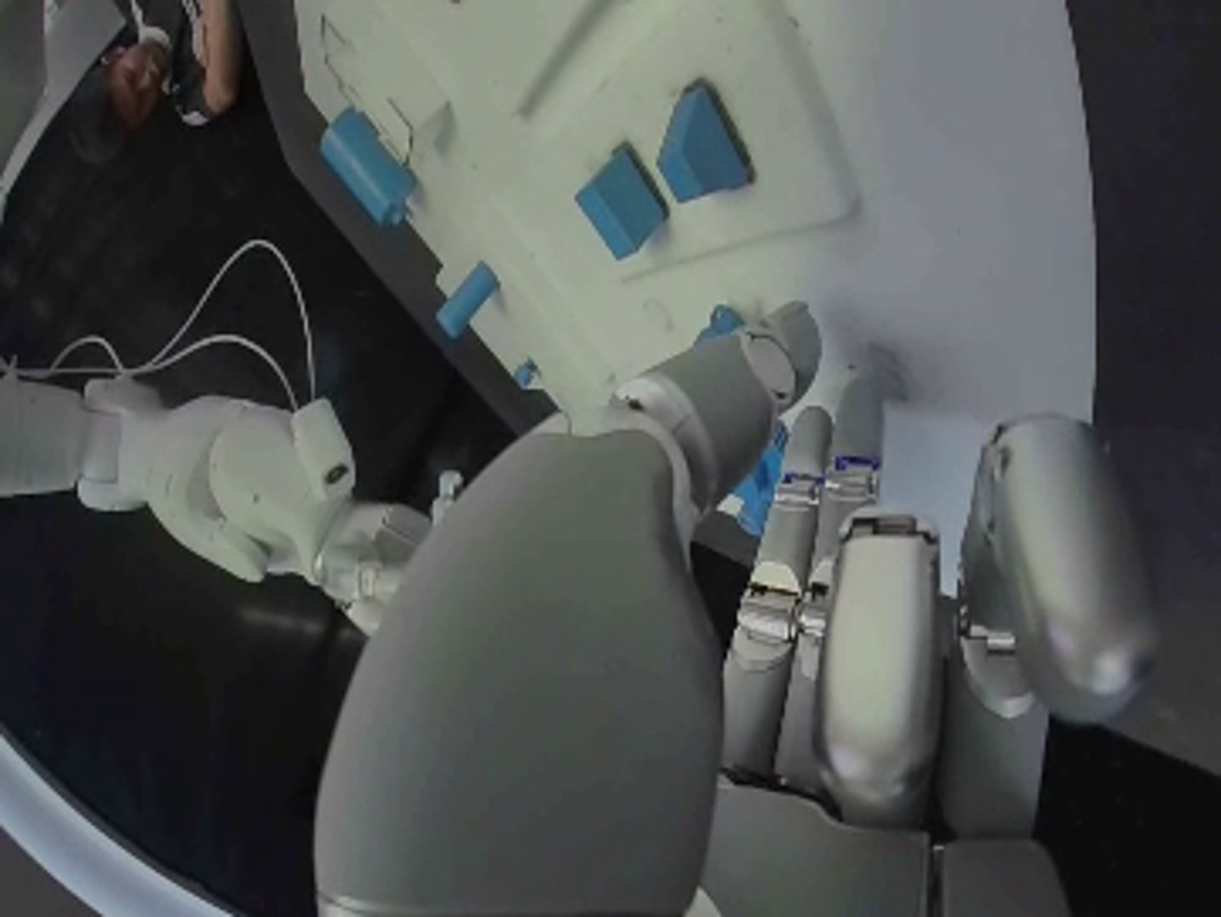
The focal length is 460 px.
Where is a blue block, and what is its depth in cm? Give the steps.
Pixel: (617, 201)
Edge pixels: (600, 170), (645, 237)
Apparent size = √((645 − 600)² + (237 − 170)²) = 81 px
True size ≈ 2.1 cm
Depth = focal length × true size ÷ apparent size = 460 × 2.1 ÷ 81 = 11.9 cm
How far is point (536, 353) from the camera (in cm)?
28.8
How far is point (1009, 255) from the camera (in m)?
0.08
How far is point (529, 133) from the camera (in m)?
0.15
